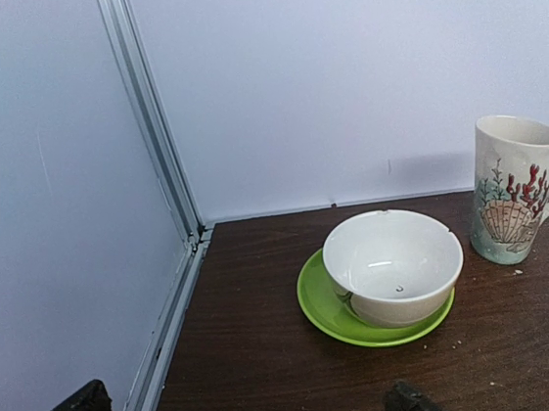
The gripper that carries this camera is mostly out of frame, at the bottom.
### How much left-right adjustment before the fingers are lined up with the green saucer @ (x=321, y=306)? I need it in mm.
right: 68

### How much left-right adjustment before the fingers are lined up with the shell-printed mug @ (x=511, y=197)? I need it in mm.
right: 243

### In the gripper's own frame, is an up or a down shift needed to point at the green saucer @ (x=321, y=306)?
down

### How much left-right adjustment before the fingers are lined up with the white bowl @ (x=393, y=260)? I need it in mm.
right: 140

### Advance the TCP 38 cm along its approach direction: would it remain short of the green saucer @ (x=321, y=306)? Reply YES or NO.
NO

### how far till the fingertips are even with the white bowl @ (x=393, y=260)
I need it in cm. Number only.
19.4

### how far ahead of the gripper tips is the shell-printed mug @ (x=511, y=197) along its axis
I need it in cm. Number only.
16.6

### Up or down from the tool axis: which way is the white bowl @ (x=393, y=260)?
down

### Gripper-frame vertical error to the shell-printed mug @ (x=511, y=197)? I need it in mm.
up: 22

